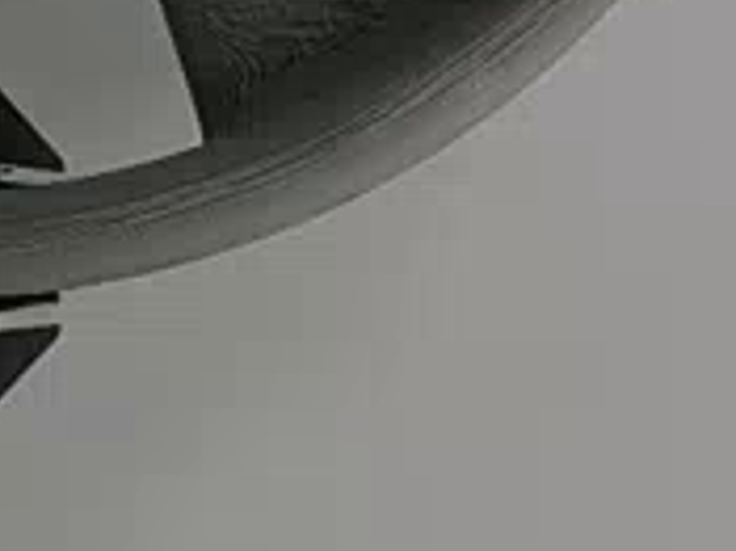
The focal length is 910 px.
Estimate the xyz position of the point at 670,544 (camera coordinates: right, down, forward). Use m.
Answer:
(0.078, 0.069, 0.231)

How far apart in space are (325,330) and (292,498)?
4.3 cm

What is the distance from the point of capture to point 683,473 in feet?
0.76

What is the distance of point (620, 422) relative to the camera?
23.0 centimetres

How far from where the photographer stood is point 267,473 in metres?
0.23

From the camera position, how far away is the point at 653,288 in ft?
0.75

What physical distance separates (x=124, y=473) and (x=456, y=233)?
0.334ft

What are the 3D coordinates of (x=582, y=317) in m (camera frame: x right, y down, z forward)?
(0.055, 0.011, 0.229)

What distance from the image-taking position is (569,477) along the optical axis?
231 millimetres

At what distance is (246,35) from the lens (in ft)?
0.45

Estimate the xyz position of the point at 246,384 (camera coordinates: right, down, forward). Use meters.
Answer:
(-0.030, 0.027, 0.230)

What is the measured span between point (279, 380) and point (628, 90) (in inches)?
4.53

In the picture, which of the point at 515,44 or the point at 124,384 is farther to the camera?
the point at 124,384

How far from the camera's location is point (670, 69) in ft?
0.74

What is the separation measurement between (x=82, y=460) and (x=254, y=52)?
0.13 m

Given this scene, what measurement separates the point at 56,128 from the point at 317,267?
0.238 feet

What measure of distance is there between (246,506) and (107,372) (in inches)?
1.89

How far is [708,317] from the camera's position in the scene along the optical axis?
9.02 inches

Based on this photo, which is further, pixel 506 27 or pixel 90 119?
pixel 90 119

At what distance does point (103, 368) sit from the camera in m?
0.23

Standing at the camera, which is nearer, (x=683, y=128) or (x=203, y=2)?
(x=203, y=2)
